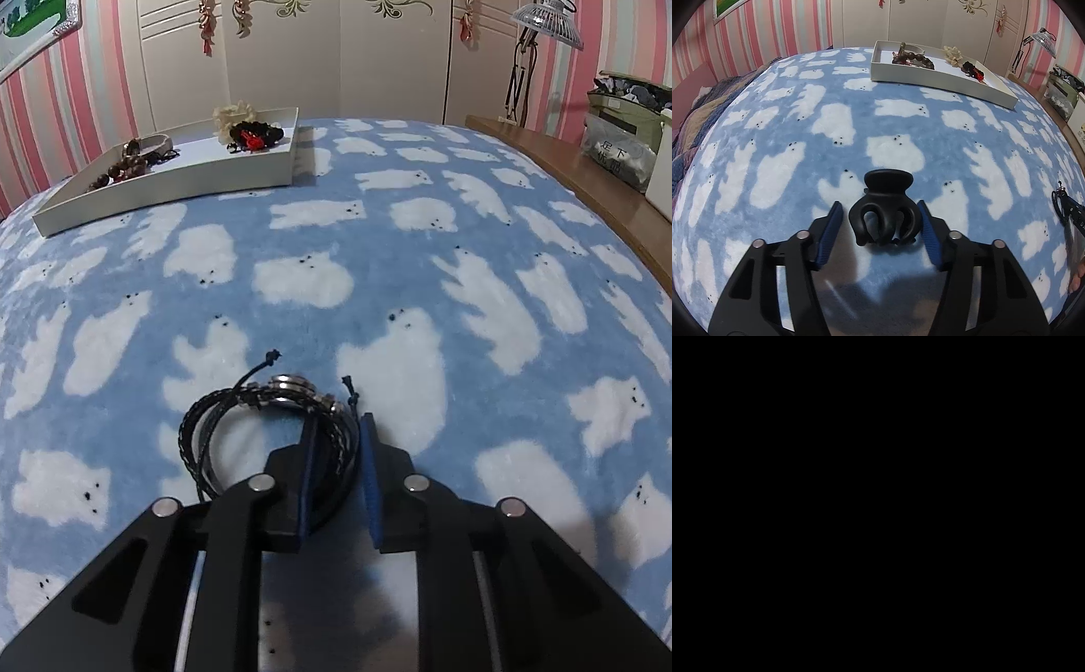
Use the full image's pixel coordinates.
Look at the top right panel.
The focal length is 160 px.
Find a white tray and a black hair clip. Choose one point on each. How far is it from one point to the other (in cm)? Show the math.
White tray: at (943, 78), depth ≈ 23.3 cm
Black hair clip: at (885, 211), depth ≈ 9.4 cm
Gap in the image plane ≈ 21.1 cm
Depth gap = 23.3 − 9.4 = 13.9 cm
Straight-line distance = √(gap in the image plane² + depth gap²) = √(21.1² + 13.9²) = 25.3 cm
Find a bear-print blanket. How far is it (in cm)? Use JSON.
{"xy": [837, 121], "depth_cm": 18.5}
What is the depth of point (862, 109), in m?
0.201
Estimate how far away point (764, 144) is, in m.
0.158
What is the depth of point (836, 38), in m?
0.840
